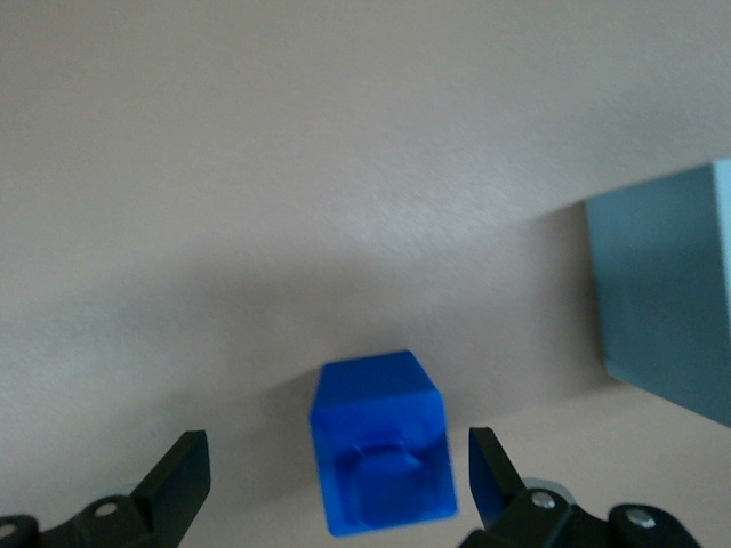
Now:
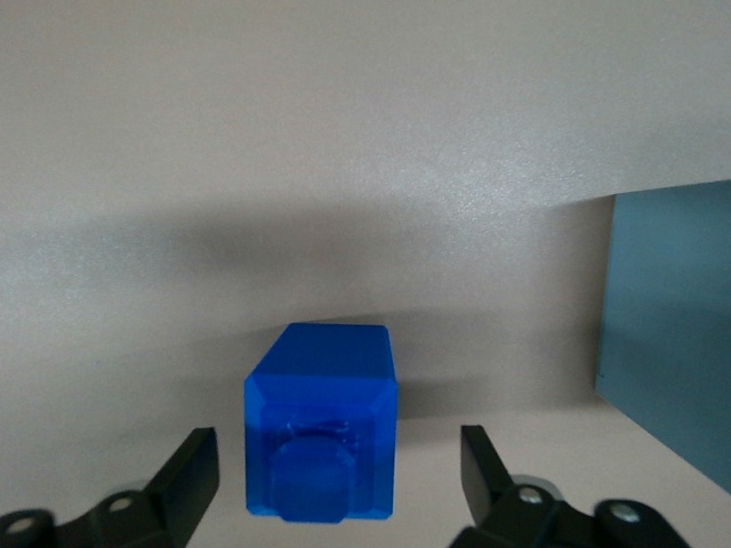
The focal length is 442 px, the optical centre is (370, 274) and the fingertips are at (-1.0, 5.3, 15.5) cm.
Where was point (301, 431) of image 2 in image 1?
[369, 450]
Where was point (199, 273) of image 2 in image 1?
[231, 331]
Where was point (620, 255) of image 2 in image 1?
[601, 248]
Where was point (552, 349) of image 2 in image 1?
[560, 343]
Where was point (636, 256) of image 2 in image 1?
[615, 247]
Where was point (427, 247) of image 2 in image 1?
[433, 273]
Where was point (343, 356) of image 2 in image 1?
[386, 380]
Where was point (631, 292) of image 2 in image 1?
[618, 279]
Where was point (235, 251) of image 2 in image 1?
[261, 306]
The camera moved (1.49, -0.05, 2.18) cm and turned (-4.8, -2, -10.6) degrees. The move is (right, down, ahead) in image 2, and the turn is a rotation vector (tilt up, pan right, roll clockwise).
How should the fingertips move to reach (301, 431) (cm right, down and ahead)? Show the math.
Same point in image 1: (369, 450)
Lens distortion: small
Without the rotation = (369, 450) rotated by (4.8, 2, 10.6) degrees = (356, 407)
Shift in x = 356 - 301 = 55 px
Pixels from centre = 356 - 370 = -14 px
Depth = (focal length * move right - pixels from centre * move ahead) / shift = (442 * 1.49 - (-14) * 2.18) / 55 = (658.58 - (-30.52)) / 55 = 689.1 / 55 = 12.5 cm
Right of the camera = (x - centre x) * depth / focal length = (301 - 370) * 12.5 / 442 = -2.0 cm
Down from the camera = (y - centre y) * depth / focal length = (431 - 274) * 12.5 / 442 = 4.4 cm
Offset = (right, down, depth) - fingertips = (-2.0, 4.4, 12.5) - (-1.0, 5.3, 15.5) = (-1.0, -0.9, -3.0) cm
Would the fingertips close on that exact spot? maybe
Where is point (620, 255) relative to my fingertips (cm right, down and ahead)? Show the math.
Same point in image 1: (601, 248)
Lens distortion: small
Without the rotation = (601, 248) rotated by (4.8, 2, 10.6) degrees = (626, 256)
Shift in x = 626 - 620 = 6 px, too small to triangulate
Depth by eye ≈ 18.4 cm
Right of the camera = (x - centre x) * depth / focal length = (620 - 370) * 18.4 / 442 = 10.4 cm
Down from the camera = (y - centre y) * depth / focal length = (255 - 274) * 18.4 / 442 = -0.8 cm
Offset = (right, down, depth) - fingertips = (10.4, -0.8, 18.4) - (-1.0, 5.3, 15.5) = (11.4, -6.1, 2.9) cm
Would the fingertips close on that exact spot? no
